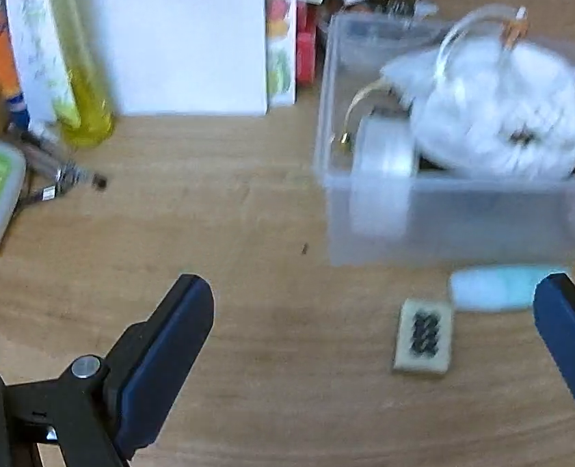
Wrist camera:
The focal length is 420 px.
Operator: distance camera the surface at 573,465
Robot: 0.145 m
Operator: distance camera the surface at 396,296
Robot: 0.214 m
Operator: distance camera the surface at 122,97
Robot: 0.307 m
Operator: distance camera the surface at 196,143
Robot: 0.294 m
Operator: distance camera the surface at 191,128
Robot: 0.303 m
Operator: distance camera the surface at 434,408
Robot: 0.177 m
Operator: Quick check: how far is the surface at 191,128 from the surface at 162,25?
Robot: 0.079 m
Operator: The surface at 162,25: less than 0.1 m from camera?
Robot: No
